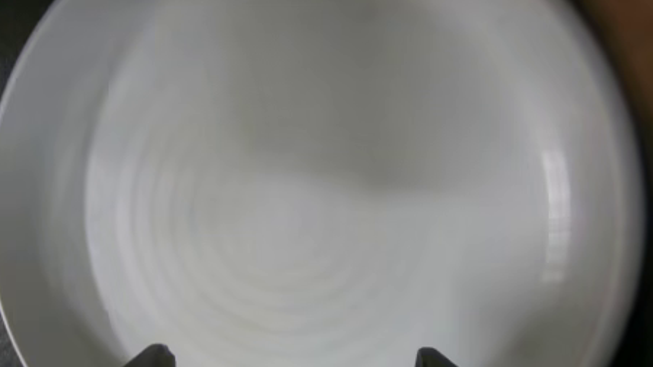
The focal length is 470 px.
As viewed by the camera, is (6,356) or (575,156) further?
(6,356)

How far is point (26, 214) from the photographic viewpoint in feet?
0.51

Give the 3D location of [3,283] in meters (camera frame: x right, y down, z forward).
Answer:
(-0.109, 0.034, 0.149)

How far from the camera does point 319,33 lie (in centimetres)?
15.2

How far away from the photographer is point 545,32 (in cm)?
13.4

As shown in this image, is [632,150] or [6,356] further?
[6,356]

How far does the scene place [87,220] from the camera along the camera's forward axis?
15.8 centimetres

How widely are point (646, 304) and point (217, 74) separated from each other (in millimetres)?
150

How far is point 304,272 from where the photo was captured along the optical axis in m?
0.15

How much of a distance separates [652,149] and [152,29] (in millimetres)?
160

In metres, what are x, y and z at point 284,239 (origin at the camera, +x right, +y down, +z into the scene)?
(-0.014, 0.018, 0.153)

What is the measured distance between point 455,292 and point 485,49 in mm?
73

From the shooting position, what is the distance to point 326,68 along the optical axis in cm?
15.2

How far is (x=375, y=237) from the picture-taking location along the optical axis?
0.495 ft

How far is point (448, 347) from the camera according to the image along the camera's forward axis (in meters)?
0.15

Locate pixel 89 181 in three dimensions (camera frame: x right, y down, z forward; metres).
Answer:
(-0.083, -0.001, 0.158)

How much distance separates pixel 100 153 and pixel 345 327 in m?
0.10

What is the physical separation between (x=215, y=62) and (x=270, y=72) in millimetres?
19

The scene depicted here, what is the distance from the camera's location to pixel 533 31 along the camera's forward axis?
13.5 centimetres
